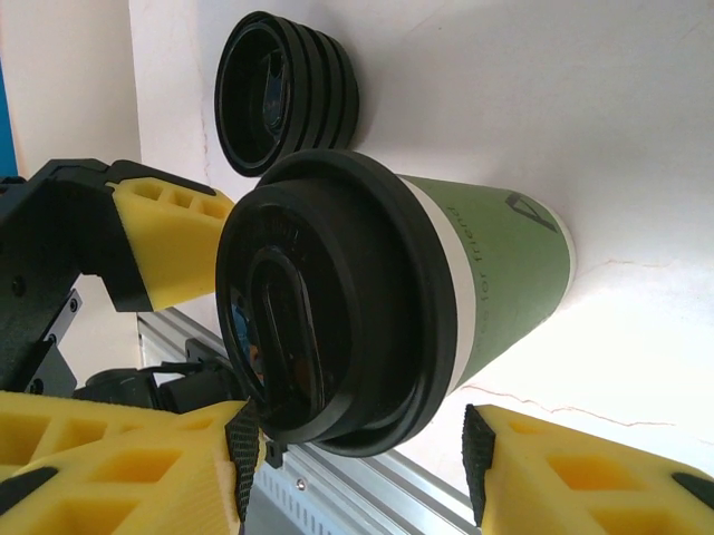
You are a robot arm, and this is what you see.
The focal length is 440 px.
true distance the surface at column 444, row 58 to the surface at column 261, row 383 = 7 inches
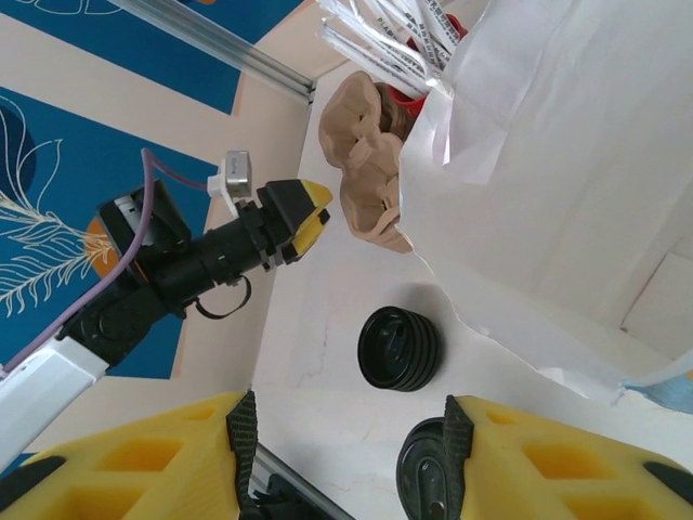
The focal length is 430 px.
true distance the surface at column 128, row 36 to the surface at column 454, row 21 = 23 inches
